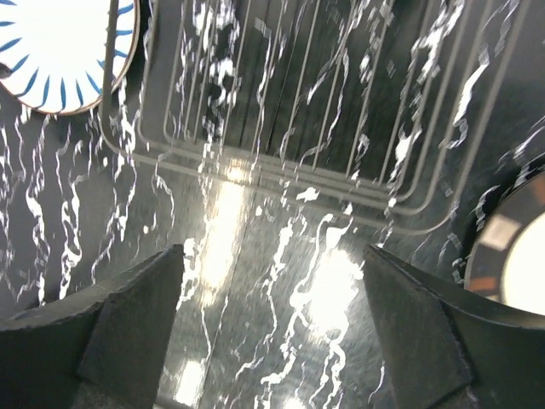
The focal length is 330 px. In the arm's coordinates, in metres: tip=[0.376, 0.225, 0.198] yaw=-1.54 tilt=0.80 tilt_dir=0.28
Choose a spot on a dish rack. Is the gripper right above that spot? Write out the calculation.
Dish rack: at (271, 165)
Spot straight below the gripper: (321, 208)
Error right in the picture ≈ -0.050 m
Error up in the picture ≈ 0.042 m
Picture right, in the arm's axes = (cos(yaw), sin(yaw)) = (cos(-1.54), sin(-1.54)) = (0.031, -1.000)
Picture up, in the arm's axes = (-sin(yaw), cos(yaw)) = (1.000, 0.031)
Move = error right × picture right + error up × picture up = -0.050 × (0.031, -1.000) + 0.042 × (1.000, 0.031) = (0.040, 0.051) m
Goal = tip + move = (0.376, 0.225) + (0.040, 0.051) = (0.416, 0.276) m
Length of the move = √(0.040² + 0.051²) = 0.065 m
Lined up (within 0.02 m)? 0.065 ≥ 0.02, so no
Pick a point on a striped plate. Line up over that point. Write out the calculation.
Striped plate: at (52, 38)
Spot straight below the gripper: (321, 208)
Error right in the picture ≈ -0.293 m
Error up in the picture ≈ 0.185 m
Picture right, in the arm's axes = (cos(yaw), sin(yaw)) = (cos(-1.54), sin(-1.54)) = (0.031, -1.000)
Picture up, in the arm's axes = (-sin(yaw), cos(yaw)) = (1.000, 0.031)
Move = error right × picture right + error up × picture up = -0.293 × (0.031, -1.000) + 0.185 × (1.000, 0.031) = (0.176, 0.299) m
Goal = tip + move = (0.376, 0.225) + (0.176, 0.299) = (0.552, 0.524) m
Length of the move = √(0.176² + 0.299²) = 0.347 m
Lined up already (within 0.02 m)? 0.347 ≥ 0.02, so no
